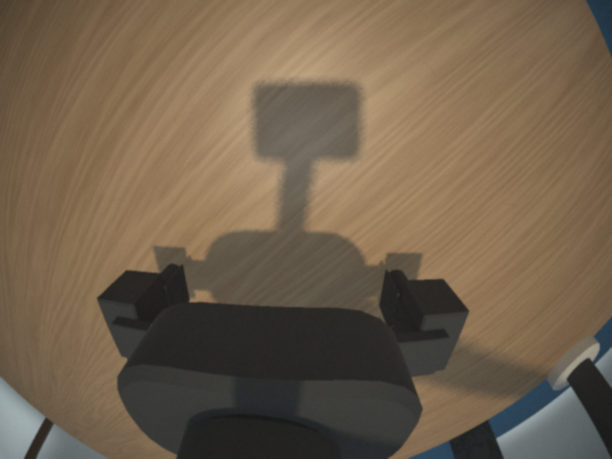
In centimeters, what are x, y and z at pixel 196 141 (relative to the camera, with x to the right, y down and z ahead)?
(-5.2, -4.2, 12.0)

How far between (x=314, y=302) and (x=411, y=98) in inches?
4.83

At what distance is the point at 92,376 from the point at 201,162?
11.75 inches

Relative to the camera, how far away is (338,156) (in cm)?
12.3

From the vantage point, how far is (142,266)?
0.491ft

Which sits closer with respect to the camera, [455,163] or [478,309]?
[455,163]

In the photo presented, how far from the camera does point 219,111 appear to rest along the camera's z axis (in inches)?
4.49

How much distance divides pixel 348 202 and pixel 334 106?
0.046 m

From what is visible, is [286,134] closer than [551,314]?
Yes

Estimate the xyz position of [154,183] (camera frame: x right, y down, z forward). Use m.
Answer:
(-0.080, -0.024, 0.128)

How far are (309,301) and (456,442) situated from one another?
1989 millimetres

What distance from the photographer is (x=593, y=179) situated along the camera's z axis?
0.121 metres

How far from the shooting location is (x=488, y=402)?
0.232 m

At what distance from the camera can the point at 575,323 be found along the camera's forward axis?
185 mm

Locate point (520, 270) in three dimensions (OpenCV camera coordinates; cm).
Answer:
(15.2, 2.9, 15.1)

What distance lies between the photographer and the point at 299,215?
135mm

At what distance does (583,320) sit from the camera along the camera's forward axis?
0.606 feet

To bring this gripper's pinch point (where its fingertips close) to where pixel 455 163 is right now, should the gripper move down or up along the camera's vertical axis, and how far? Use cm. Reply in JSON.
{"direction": "up", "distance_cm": 6.4}

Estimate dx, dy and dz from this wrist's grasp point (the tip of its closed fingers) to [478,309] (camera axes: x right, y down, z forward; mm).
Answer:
(136, 27, 25)

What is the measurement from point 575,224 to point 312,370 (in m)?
0.221

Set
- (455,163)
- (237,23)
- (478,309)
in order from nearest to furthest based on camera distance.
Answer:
1. (237,23)
2. (455,163)
3. (478,309)

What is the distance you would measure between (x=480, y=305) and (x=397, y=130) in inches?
5.39

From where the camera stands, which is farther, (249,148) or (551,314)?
(551,314)

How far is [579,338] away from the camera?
199 millimetres

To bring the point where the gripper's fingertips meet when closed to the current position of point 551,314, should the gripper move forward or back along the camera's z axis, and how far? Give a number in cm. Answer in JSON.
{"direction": "forward", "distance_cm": 3.4}

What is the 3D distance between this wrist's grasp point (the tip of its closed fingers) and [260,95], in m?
0.095

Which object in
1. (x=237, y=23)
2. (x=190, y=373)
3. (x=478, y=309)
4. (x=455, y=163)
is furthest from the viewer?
(x=478, y=309)
